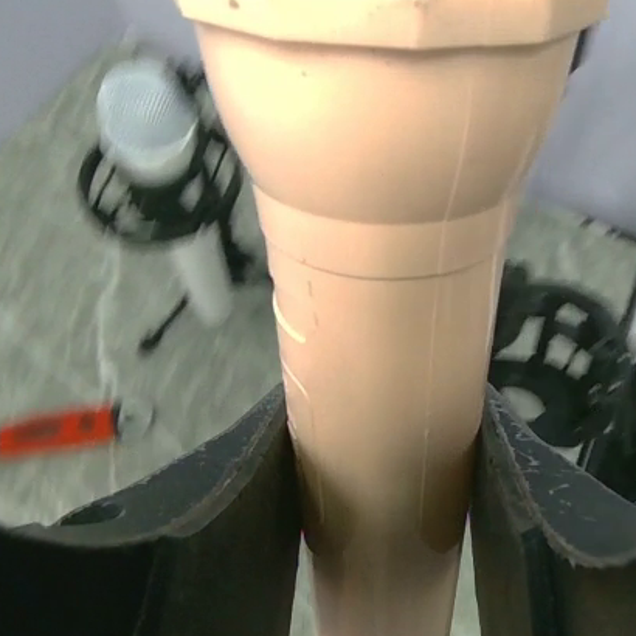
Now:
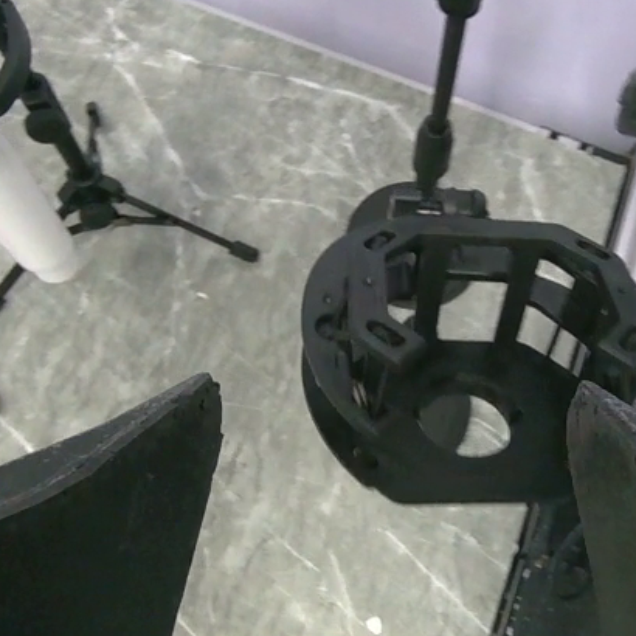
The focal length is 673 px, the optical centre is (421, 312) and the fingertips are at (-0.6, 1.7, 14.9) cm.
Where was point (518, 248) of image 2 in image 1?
[550, 293]
